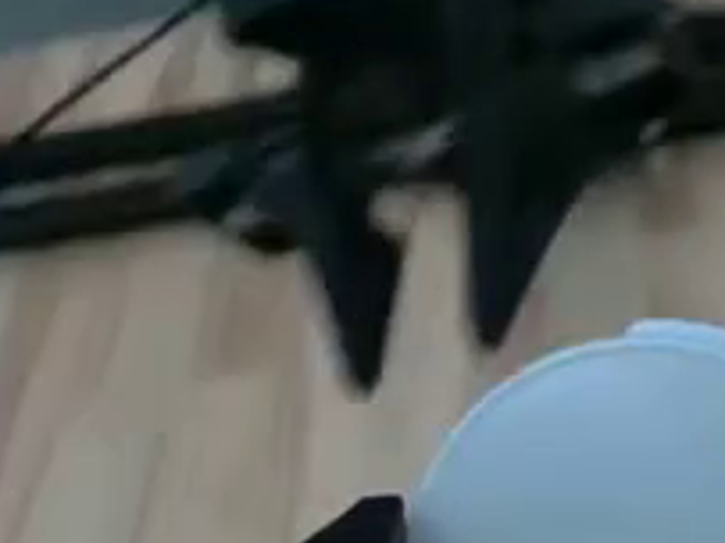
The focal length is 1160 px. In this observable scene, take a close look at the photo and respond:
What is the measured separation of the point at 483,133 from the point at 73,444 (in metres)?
0.313

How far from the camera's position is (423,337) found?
535 millimetres

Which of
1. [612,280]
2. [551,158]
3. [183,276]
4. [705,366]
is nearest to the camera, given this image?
[705,366]

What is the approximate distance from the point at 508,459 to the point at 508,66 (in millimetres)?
246

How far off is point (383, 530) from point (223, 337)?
48.6cm

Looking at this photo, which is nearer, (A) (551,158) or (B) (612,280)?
(A) (551,158)

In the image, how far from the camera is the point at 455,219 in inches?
22.87

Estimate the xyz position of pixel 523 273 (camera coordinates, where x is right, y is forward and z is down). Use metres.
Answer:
(0.046, 0.324, 0.001)

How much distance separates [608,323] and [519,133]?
19.6cm

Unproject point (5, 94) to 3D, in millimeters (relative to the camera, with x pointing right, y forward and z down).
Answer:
(-220, 776, -110)

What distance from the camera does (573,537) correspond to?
9.7cm

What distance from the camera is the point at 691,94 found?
555 mm

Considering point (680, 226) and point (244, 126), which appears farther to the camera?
point (244, 126)

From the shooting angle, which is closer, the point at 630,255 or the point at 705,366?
the point at 705,366

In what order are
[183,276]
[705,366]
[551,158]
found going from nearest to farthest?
[705,366] < [551,158] < [183,276]

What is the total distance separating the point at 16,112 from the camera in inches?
29.82

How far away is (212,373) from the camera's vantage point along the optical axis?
1.853ft

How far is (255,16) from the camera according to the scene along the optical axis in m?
0.354

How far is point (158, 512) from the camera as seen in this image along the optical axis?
51.8 cm

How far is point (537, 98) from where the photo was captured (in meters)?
0.337

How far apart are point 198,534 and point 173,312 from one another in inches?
5.38

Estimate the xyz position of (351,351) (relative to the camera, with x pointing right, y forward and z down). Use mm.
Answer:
(-2, 341, 24)

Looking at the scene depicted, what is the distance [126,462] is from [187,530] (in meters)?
0.054
